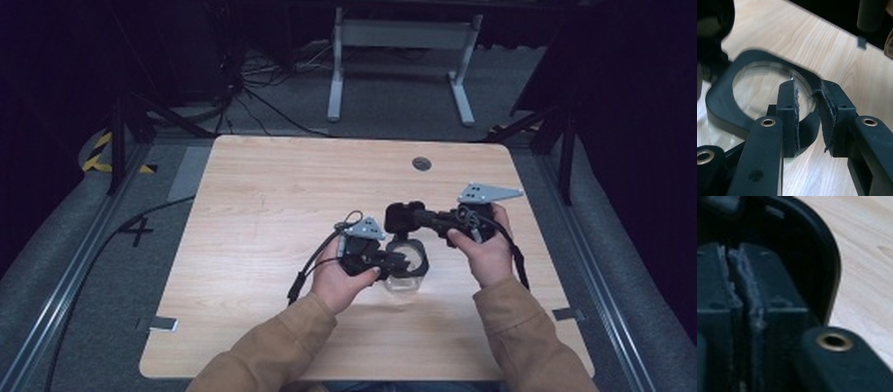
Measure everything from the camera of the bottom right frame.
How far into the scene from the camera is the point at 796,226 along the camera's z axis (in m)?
0.107

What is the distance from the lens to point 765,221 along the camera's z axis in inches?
4.57

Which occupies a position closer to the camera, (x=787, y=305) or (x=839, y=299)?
(x=787, y=305)

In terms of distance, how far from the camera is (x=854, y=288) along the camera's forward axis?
29.6cm

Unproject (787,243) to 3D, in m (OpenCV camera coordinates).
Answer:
(-0.002, -0.014, 0.115)

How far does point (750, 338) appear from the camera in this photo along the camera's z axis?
7.9 centimetres

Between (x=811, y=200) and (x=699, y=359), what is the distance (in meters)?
0.308

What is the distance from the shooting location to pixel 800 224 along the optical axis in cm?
10.6

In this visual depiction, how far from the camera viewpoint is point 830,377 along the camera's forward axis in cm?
6.3

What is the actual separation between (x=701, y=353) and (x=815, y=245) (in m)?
0.053

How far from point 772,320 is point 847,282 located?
227 millimetres

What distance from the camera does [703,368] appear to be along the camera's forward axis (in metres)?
0.061

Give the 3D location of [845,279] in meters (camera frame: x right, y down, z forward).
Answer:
(0.033, -0.011, 0.300)

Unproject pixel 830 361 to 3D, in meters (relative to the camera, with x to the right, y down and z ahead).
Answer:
(0.005, 0.010, 0.066)

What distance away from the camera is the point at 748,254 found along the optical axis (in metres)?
0.099

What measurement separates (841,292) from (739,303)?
0.704ft

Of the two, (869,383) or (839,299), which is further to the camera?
(839,299)

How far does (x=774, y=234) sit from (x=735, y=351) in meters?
0.046

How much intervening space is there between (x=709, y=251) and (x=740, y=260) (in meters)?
0.011

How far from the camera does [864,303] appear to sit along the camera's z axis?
0.943 ft
